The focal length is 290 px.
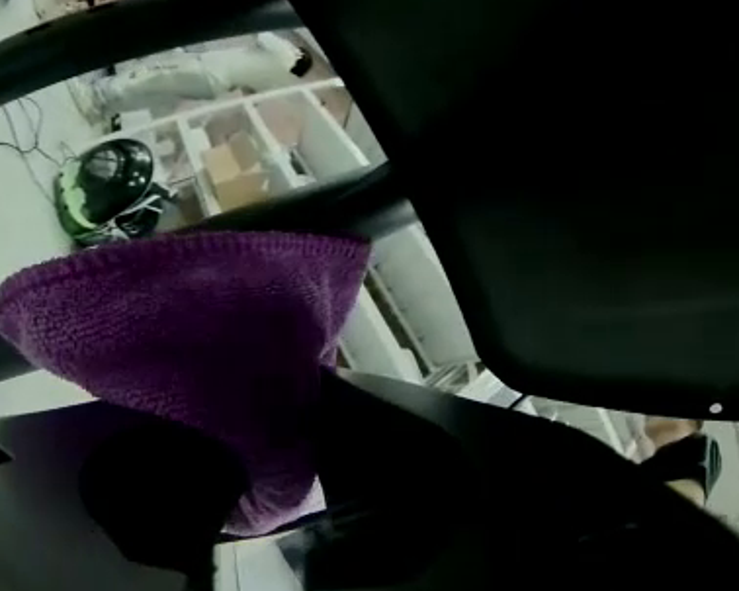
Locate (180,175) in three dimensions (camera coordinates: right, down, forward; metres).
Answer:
(-1.446, -0.893, 1.849)

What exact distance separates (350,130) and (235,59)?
1109mm

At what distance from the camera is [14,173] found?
413mm

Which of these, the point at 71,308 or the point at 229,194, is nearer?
the point at 71,308

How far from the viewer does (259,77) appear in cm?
161.7

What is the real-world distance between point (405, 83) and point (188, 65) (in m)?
2.017

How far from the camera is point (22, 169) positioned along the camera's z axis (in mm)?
452

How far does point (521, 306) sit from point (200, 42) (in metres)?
0.290

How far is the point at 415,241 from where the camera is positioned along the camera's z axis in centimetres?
150.5

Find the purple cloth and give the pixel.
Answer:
(180, 331)

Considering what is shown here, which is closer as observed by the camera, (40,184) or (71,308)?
(71,308)

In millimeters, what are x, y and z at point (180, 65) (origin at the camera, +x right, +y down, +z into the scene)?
(-1108, -1384, 1201)

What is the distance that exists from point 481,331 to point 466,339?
1405mm

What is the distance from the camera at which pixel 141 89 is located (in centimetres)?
114.9

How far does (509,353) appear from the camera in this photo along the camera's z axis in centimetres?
17.7

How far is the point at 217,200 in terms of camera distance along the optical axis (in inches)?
46.94

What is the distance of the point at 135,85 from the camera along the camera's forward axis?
43.34 inches

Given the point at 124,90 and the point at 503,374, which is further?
the point at 124,90
